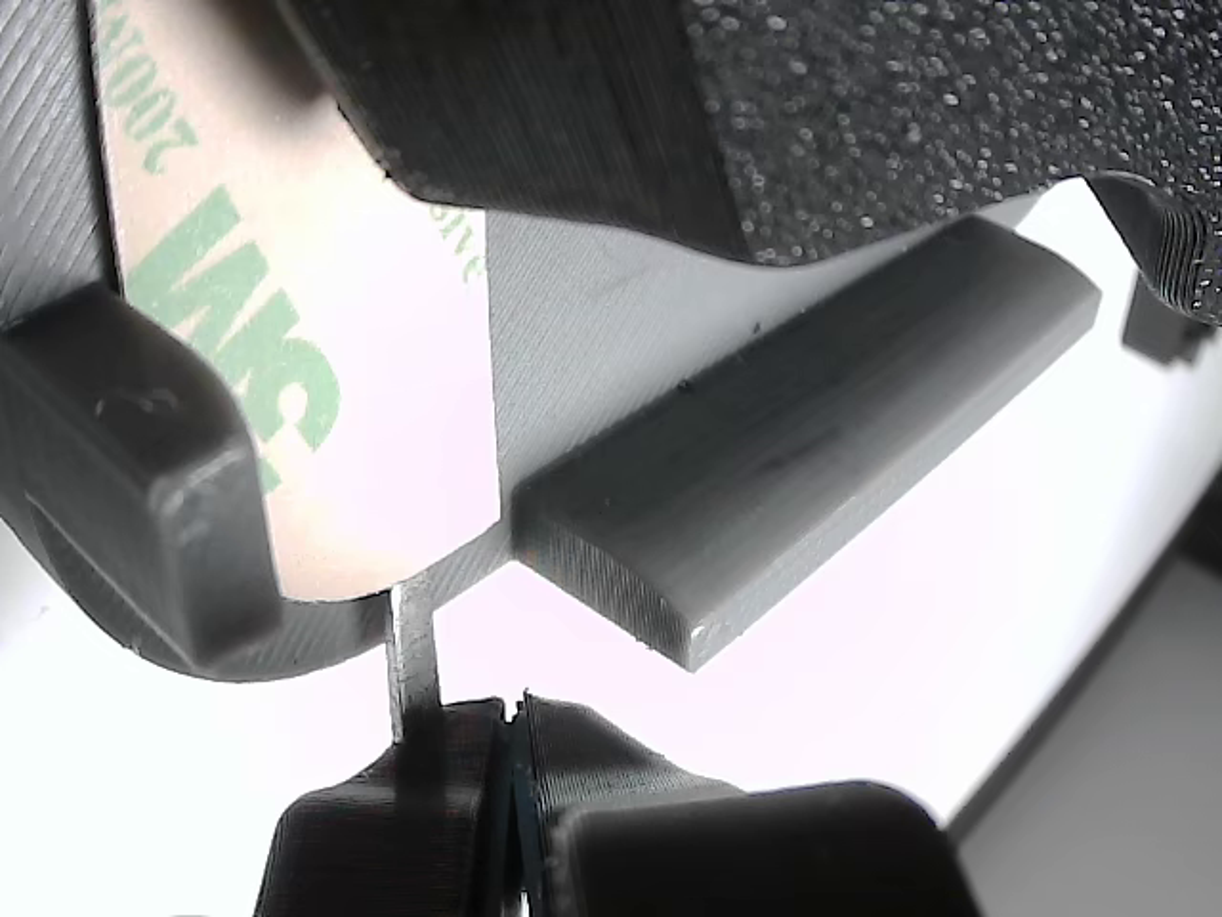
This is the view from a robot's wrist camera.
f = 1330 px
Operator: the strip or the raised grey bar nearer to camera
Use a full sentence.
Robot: Checking the strip against the raised grey bar, the one with less depth is the strip.
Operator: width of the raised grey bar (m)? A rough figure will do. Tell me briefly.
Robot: In reality, the raised grey bar is 0.02 meters wide.
